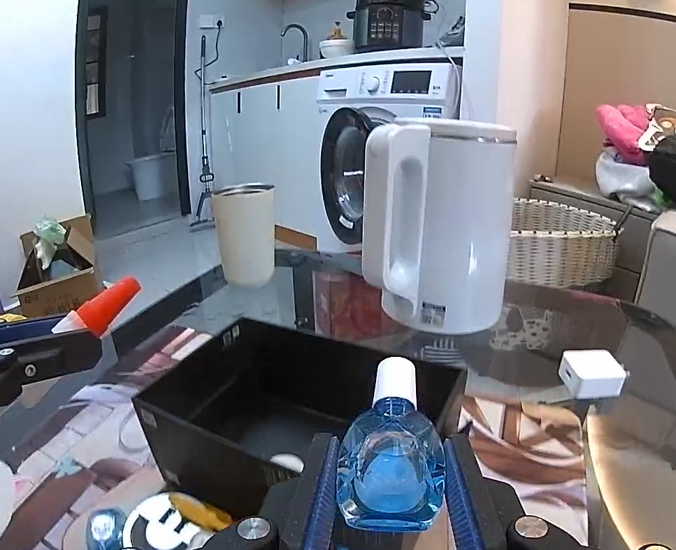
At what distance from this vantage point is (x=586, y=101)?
132.2 centimetres

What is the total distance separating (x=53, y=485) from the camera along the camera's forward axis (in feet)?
0.798

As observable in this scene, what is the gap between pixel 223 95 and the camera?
231.6 cm

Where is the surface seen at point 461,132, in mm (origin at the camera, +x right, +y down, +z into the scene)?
(111, -136, 376)

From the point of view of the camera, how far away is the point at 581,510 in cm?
21.5

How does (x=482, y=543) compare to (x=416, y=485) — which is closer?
(x=482, y=543)

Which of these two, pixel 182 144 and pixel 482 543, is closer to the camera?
pixel 482 543

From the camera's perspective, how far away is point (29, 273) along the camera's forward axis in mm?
1289

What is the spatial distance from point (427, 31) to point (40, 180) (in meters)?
1.645

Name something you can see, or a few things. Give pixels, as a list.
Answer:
- clear blue liquid bottle (390, 474)

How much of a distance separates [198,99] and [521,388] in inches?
101.19

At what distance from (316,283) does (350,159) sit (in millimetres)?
1043

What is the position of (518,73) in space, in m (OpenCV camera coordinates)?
(0.522, -0.639, 1.134)

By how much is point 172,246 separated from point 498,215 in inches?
81.34

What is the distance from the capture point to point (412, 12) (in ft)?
4.561

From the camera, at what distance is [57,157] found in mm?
1457

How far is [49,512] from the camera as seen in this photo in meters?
0.220

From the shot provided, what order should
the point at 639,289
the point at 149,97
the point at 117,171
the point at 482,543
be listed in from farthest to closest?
1. the point at 117,171
2. the point at 149,97
3. the point at 639,289
4. the point at 482,543
